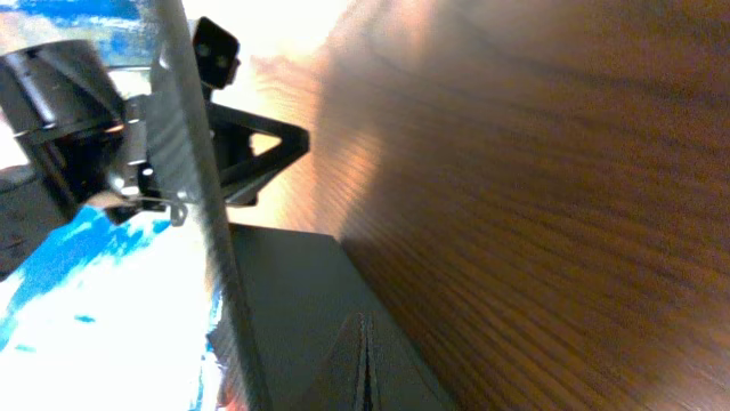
Input: What's the distance to pixel (317, 172) from the camera position in cm? Format: JSON
Output: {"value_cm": 35.0}
Input: From the camera, how far is pixel (438, 66) in cm? Format: JSON
Output: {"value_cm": 21.1}
Input: Measured from the camera, is pixel (400, 251) farther than pixel (537, 338)? Format: JSON
Output: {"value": true}
Input: Work out how far pixel (87, 103) is from pixel (651, 254). (Unit: cm) Format: JSON
Output: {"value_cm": 32.2}
